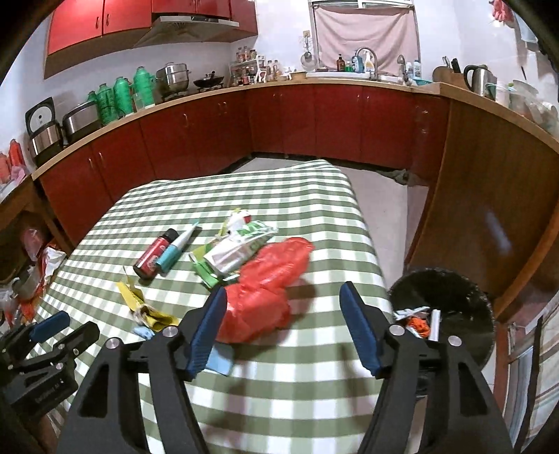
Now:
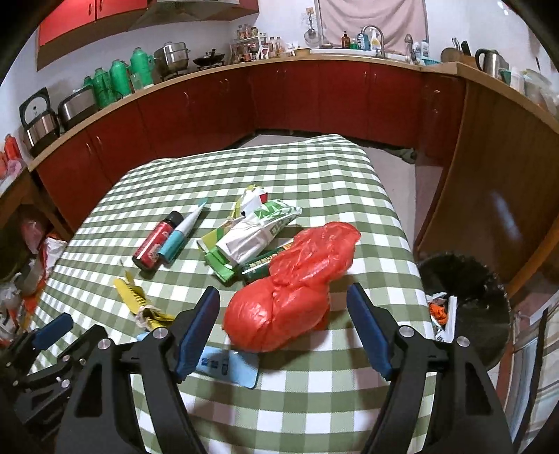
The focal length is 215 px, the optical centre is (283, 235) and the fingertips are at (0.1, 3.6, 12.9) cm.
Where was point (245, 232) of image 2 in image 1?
[228, 247]
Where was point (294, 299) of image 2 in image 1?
[255, 299]
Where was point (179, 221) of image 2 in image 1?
[175, 238]
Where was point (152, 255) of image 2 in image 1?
[150, 264]
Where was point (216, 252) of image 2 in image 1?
[203, 263]
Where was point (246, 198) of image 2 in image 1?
[232, 219]
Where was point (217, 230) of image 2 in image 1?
[206, 246]
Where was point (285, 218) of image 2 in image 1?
[263, 236]
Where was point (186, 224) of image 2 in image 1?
[180, 240]
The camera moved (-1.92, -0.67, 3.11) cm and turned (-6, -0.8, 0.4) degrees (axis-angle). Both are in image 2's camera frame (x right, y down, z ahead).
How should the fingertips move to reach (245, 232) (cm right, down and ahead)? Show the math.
In image 1: (228, 247)
Lens distortion: too large to triangulate
Depth by eye ≈ 16.5 cm
Right of the camera = (x − centre x) × depth / focal length = (245 − 283) × 16.5 / 215 = -2.9 cm
Down from the camera = (y − centre y) × depth / focal length = (232 − 235) × 16.5 / 215 = -0.2 cm
From the fingertips = (right, down, depth) − fingertips = (-2.9, -0.2, 16.5) − (0.1, 3.6, 12.9) = (-3.0, -3.8, 3.6) cm
Between the fingers? no
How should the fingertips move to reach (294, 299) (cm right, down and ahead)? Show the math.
In image 1: (255, 299)
Lens distortion: small
Corrected for the turn = (255, 299) rotated by (6, 0.8, -0.4) degrees = (259, 275)
Parallax in x = 259 − 294 = -35 px
Pixels from centre = 259 − 283 = -24 px
Depth = (focal length × move right − pixels from centre × move ahead) / parallax = (215 × (-1.92) − (-24) × 3.11) / (-35) = (-412.8 − (-74.64)) / (-35) = -338.16 / (-35) = 9.7 cm
Right of the camera = (x − centre x) × depth / focal length = (294 − 283) × 9.7 / 215 = 0.5 cm
Down from the camera = (y − centre y) × depth / focal length = (299 − 235) × 9.7 / 215 = 2.9 cm
From the fingertips = (right, down, depth) − fingertips = (0.5, 2.9, 9.7) − (0.1, 3.6, 12.9) = (0.4, -0.7, -3.2) cm
Between the fingers? maybe
